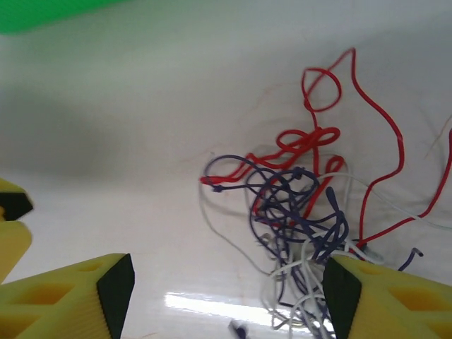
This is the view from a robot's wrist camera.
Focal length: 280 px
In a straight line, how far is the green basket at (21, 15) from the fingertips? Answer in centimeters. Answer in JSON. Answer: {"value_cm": 28.7}
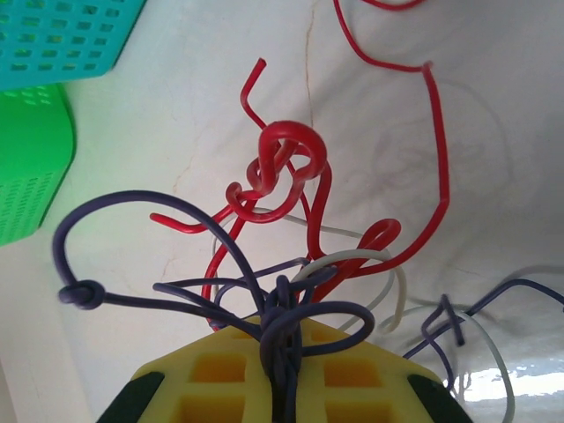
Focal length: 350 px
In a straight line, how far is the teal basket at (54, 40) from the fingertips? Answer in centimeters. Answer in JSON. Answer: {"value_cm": 20.1}
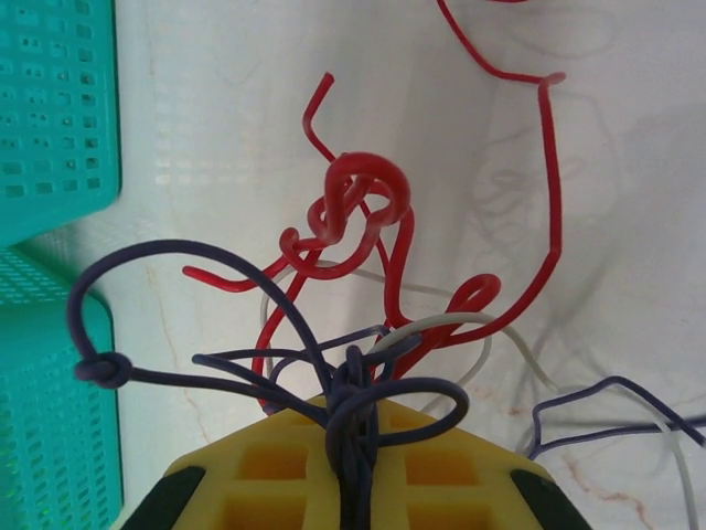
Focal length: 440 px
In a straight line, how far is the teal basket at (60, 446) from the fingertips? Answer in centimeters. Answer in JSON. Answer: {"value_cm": 27.3}
